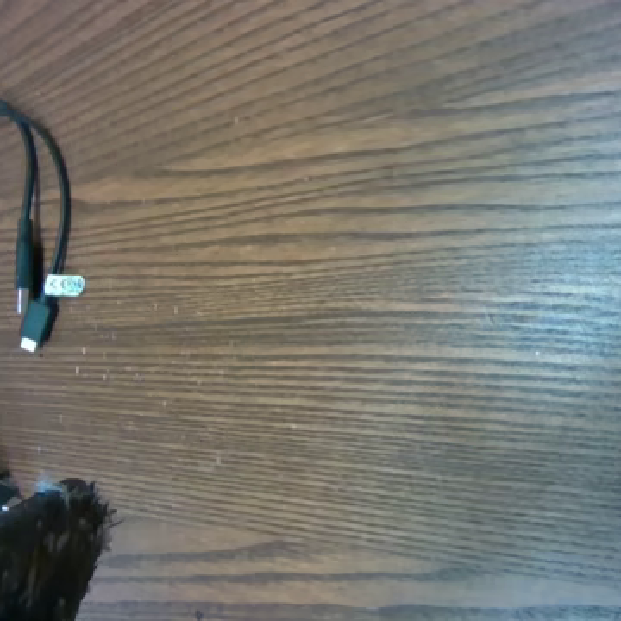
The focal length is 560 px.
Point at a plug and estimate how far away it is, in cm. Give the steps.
Position in the image: (38, 319)
Edges: (28, 351), (45, 300)
Size in the image = √((45 − 28)² + (351 − 300)²) = 54 px
Actual size ≈ 2.9 cm
Depth = focal length × actual size / size in the image = 560 × 2.9 / 54 = 30.1 cm
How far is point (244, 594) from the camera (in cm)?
23.3
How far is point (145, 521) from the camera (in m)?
0.258
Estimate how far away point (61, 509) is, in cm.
8.2
